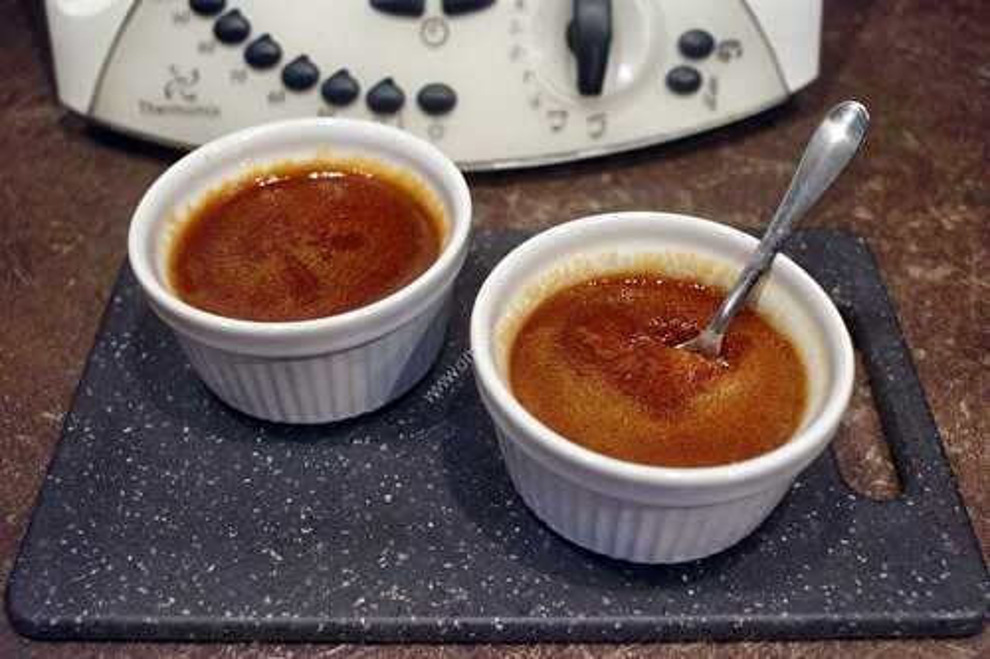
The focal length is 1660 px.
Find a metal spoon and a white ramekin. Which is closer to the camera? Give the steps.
Metal spoon: at (791, 210), depth ≈ 43.0 cm
White ramekin: at (642, 489), depth ≈ 39.0 cm
Depths: 39.0 < 43.0
Closer to the camera: white ramekin
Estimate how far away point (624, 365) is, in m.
0.431
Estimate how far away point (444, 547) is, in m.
0.425
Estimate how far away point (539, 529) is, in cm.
43.0
